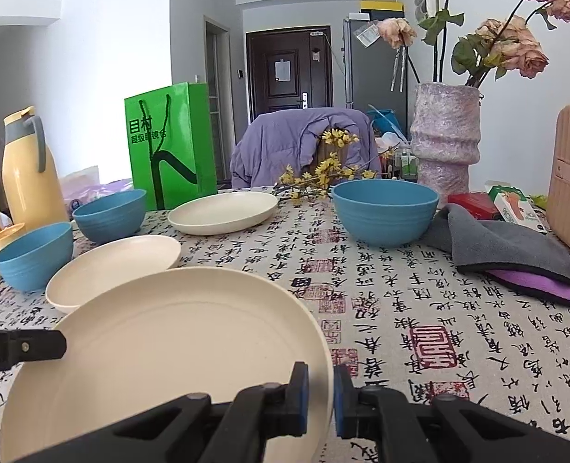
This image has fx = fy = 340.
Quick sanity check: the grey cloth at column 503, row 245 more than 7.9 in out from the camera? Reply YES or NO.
YES
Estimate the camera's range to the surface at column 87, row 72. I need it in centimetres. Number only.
271.7
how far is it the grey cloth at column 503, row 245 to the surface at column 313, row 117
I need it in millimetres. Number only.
1078
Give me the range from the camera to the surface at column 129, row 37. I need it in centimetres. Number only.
256.1
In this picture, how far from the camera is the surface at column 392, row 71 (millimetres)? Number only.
2808
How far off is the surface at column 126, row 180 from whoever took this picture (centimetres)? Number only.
80.5
